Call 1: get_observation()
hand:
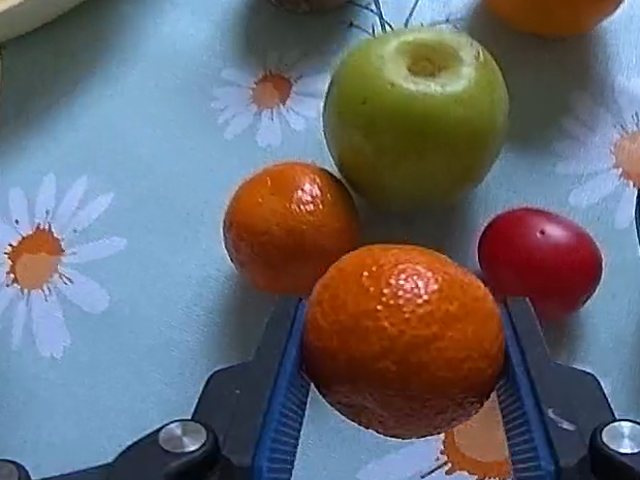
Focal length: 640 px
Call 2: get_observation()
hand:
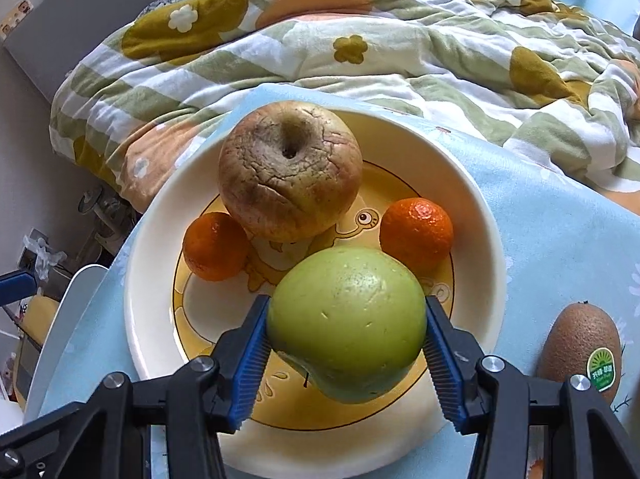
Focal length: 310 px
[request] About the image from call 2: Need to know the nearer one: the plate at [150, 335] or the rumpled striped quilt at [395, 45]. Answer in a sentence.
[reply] The plate at [150, 335] and the rumpled striped quilt at [395, 45] differ in depth, and the closer of them is the plate.
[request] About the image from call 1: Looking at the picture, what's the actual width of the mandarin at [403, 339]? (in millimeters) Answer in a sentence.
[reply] The mandarin at [403, 339] is approximately 34 mm in width.
